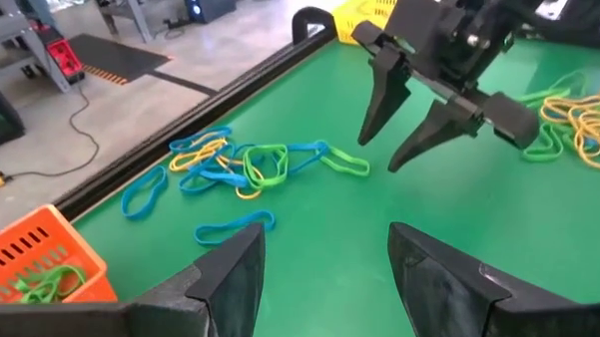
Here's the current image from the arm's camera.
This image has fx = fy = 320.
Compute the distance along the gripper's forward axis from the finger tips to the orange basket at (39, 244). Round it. 0.15 m
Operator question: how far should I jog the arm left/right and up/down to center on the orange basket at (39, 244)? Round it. left: 0.24 m, then down: 0.09 m
